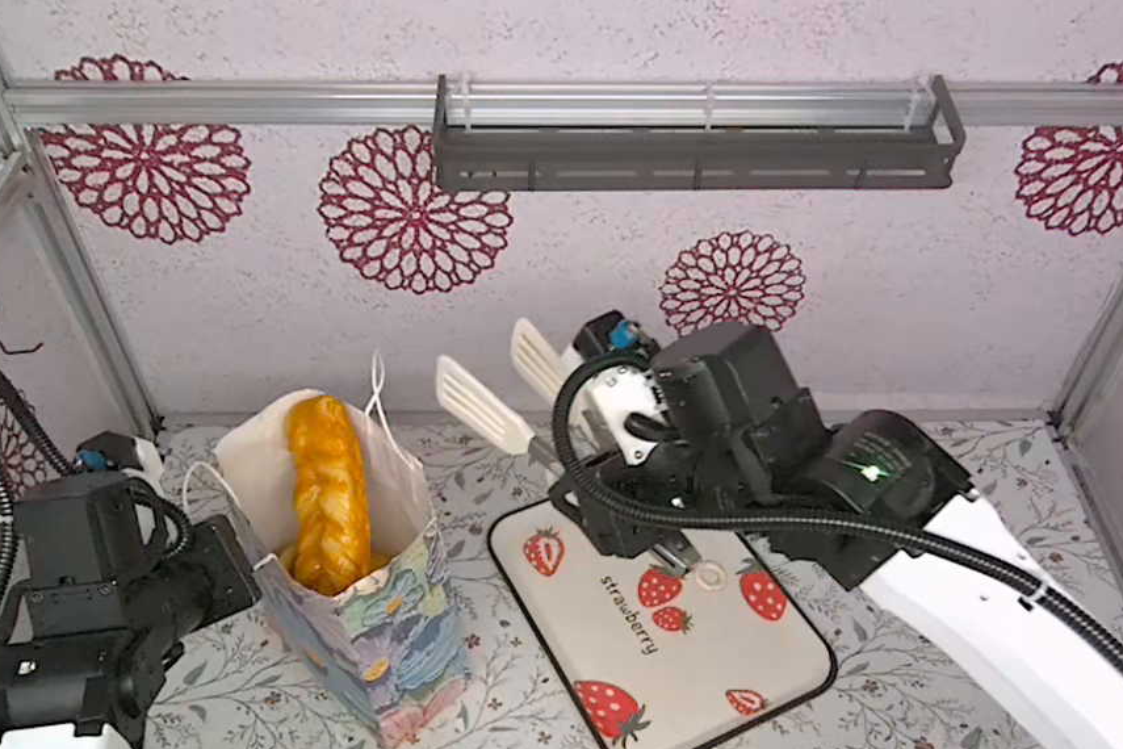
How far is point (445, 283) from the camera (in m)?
1.131
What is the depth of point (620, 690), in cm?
99.4
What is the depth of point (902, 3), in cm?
89.4
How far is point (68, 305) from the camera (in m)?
1.103
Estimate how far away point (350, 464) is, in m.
0.854
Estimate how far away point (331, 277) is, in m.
1.124
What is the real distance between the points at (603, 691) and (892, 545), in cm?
56.4
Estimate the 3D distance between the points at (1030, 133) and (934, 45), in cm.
15.4
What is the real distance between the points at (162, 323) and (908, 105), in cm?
85.9
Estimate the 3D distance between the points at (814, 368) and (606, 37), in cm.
50.3
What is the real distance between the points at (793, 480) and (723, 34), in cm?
60.3
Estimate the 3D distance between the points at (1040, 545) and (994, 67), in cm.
51.5
